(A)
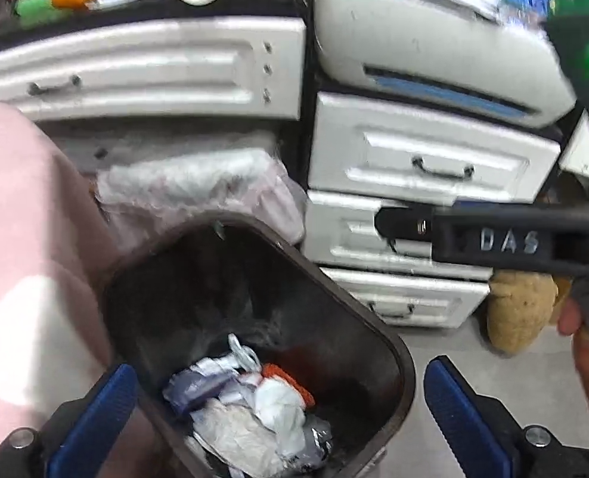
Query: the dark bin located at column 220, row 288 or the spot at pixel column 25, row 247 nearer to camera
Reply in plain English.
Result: Of the dark bin located at column 220, row 288 and the spot at pixel column 25, row 247, the shallower in depth is the spot at pixel column 25, row 247.
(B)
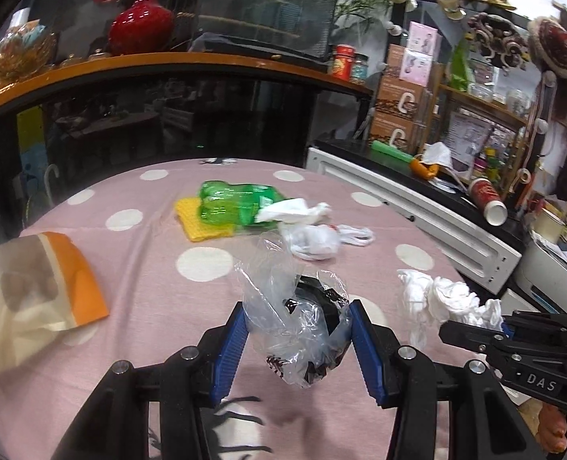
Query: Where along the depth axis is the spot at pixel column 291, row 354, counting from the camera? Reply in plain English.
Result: From the lens, the spot at pixel column 291, row 354 is about 10.8 cm away.
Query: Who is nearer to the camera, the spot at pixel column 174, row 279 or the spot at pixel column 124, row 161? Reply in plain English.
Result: Of the spot at pixel column 174, row 279 and the spot at pixel column 124, row 161, the shallower in depth is the spot at pixel column 174, row 279.
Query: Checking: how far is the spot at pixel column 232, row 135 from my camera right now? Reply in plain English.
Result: The spot at pixel column 232, row 135 has a depth from the camera of 139.2 cm.
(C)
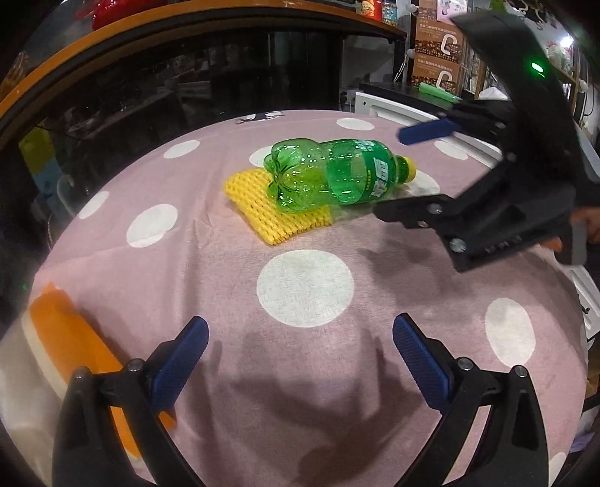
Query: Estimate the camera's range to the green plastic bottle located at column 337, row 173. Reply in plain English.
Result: Measured from the camera, the green plastic bottle located at column 337, row 173 is 17.2 cm away.
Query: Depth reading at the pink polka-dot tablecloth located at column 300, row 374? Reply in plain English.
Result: The pink polka-dot tablecloth located at column 300, row 374 lies at roughly 12.5 cm from the camera.
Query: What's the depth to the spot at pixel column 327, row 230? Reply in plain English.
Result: The spot at pixel column 327, row 230 appears at a camera distance of 20.1 cm.
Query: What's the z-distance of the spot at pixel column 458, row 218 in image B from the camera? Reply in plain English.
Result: Seen from the camera, the spot at pixel column 458, row 218 in image B lies at a depth of 54.6 cm.
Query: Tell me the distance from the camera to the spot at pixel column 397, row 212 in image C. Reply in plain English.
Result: The spot at pixel column 397, row 212 in image C is at a depth of 13.6 cm.
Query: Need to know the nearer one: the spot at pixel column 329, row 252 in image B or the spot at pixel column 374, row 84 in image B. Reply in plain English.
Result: The spot at pixel column 329, row 252 in image B and the spot at pixel column 374, row 84 in image B differ in depth, and the closer of them is the spot at pixel column 329, row 252 in image B.
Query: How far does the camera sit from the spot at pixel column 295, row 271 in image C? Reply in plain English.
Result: The camera depth at the spot at pixel column 295, row 271 in image C is 17.5 cm.
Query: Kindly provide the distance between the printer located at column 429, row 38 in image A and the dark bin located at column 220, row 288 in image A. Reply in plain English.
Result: The estimated distance from the dark bin located at column 220, row 288 in image A to the printer located at column 429, row 38 in image A is 41.2 cm.
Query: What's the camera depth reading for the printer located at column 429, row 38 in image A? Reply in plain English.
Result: The printer located at column 429, row 38 in image A appears at a camera distance of 37.8 cm.
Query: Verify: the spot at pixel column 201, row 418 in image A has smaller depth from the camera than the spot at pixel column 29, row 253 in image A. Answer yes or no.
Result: no
